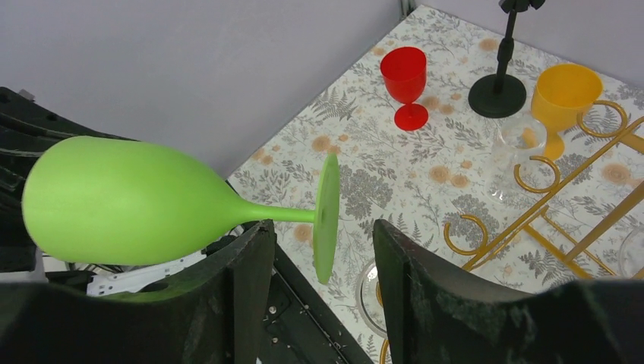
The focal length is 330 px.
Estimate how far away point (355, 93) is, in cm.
81.6
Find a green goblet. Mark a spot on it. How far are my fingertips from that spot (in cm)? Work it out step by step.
Where the fingertips would meet: at (323, 226), depth ≈ 14.9 cm
Green goblet: at (128, 205), depth ≈ 17.4 cm
Forward = object depth − fingertip depth = 17.4 − 14.9 = 2.5 cm
Right of the fingertips ≈ -10.4 cm
Down from the fingertips ≈ -0.8 cm
Distance = √(forward² + right² + down²) = √(2.5² + (-10.4)² + (-0.8)²) = 10.7 cm
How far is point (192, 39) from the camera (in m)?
0.62
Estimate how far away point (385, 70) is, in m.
0.61
